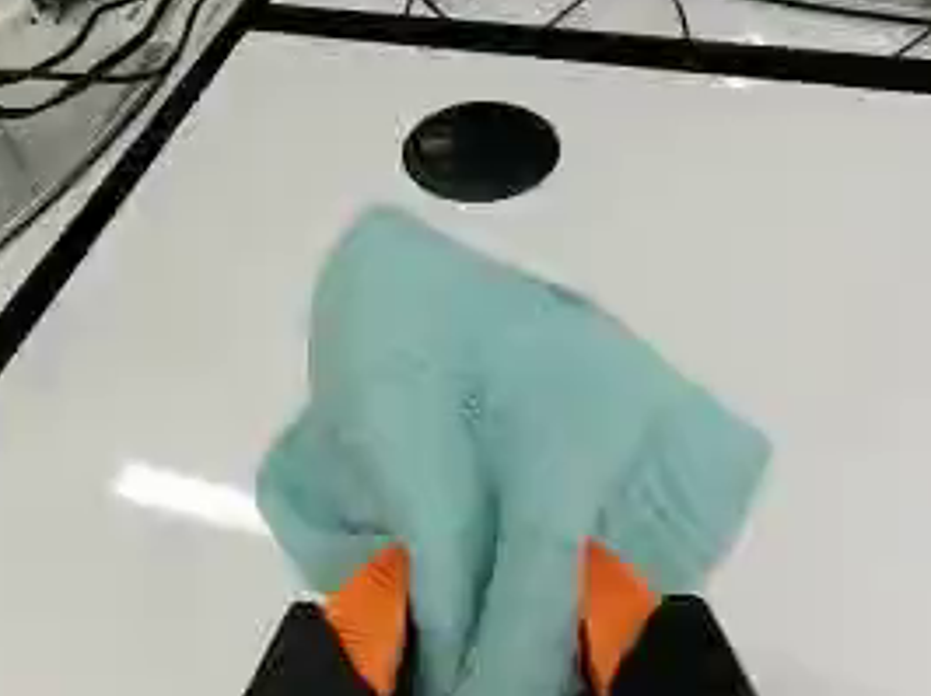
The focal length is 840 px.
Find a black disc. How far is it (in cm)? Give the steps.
Pixel: (477, 152)
Edge pixels: (404, 152), (558, 152)
Apparent size = 558 - 404 = 154 px
Physical size ≈ 8.6 cm
Distance from the camera = focal length × physical size / apparent size = 840 × 8.6 / 154 = 46.9 cm
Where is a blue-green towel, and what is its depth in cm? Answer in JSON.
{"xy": [488, 428], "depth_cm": 17.7}
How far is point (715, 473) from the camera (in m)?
0.183
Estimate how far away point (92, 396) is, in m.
0.371
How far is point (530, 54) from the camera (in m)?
0.535
